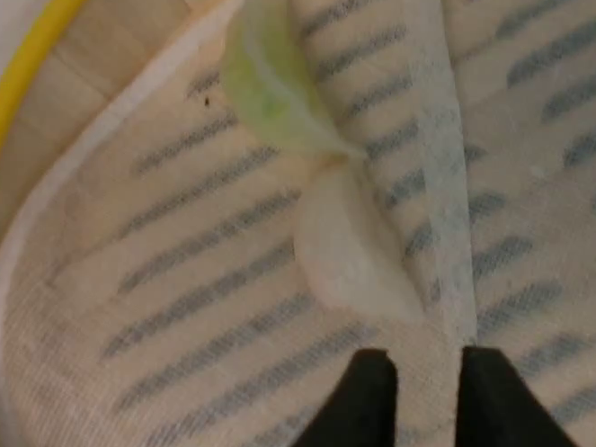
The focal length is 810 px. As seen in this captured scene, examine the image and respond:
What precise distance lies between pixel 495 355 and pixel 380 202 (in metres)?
0.116

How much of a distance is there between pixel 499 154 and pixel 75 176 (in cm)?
11.6

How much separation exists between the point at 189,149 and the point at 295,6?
53mm

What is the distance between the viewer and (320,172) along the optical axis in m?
0.229

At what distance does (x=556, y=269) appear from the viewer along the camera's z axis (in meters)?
0.212

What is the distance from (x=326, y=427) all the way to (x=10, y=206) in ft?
0.485

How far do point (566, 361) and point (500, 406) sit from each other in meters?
0.123

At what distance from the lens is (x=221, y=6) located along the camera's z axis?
0.809ft

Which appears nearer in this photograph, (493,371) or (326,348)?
(493,371)

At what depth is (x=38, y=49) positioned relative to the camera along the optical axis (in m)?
0.211

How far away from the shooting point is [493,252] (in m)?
0.215

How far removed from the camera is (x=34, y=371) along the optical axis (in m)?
0.219

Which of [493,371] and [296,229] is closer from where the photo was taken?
[493,371]

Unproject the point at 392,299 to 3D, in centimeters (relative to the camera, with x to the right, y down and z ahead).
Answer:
(2.5, 2.0, 21.7)

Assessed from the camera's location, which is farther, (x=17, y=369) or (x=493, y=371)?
(x=17, y=369)

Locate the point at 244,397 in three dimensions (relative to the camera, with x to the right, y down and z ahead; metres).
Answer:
(-0.014, 0.046, 0.220)

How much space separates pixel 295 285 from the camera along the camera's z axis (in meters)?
0.224

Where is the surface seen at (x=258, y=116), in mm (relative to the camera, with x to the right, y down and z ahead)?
(-11, -31, 236)

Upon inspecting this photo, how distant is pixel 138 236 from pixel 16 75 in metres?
0.054

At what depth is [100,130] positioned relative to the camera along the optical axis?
23.7cm

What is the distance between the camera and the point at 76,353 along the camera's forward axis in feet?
0.761
